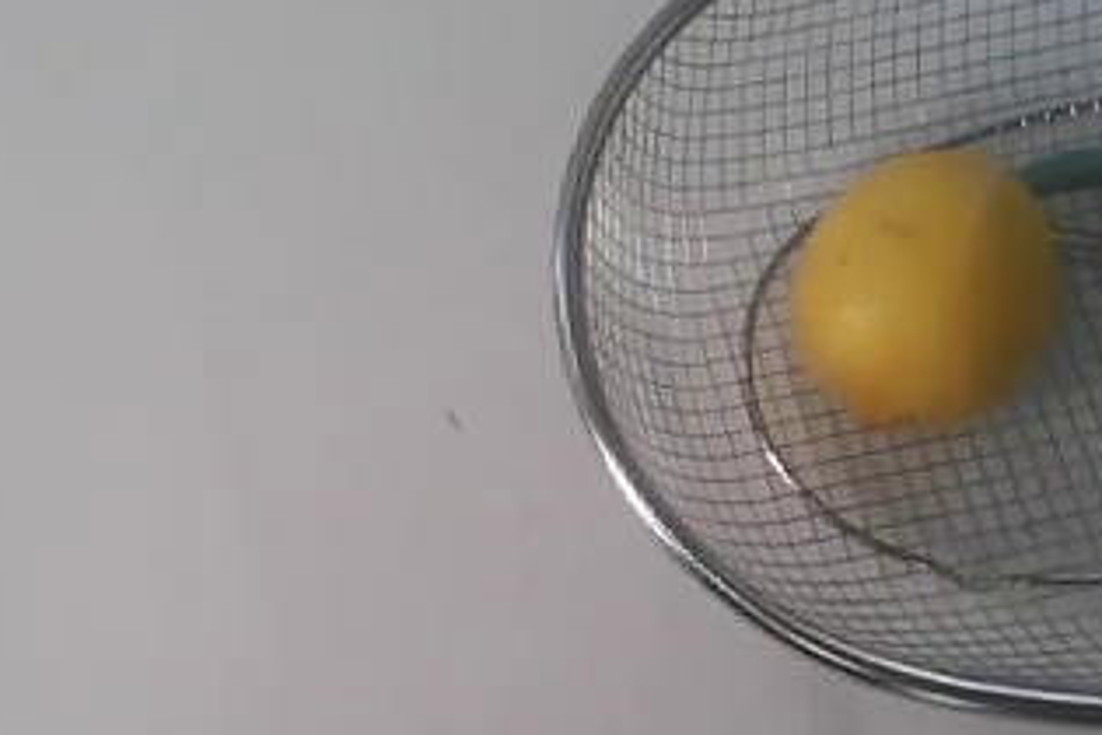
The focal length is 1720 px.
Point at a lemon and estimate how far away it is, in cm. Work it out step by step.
Position in the image: (925, 295)
Edge pixels: (927, 152), (927, 421)
Size in pixels = 421 - 152 = 269 px
True size ~ 6.0 cm
Distance = focal length * true size / size in pixels = 1720 * 6.0 / 269 = 38.4 cm
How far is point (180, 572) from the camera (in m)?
0.430
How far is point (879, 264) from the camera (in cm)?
37.4
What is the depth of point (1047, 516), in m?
0.414
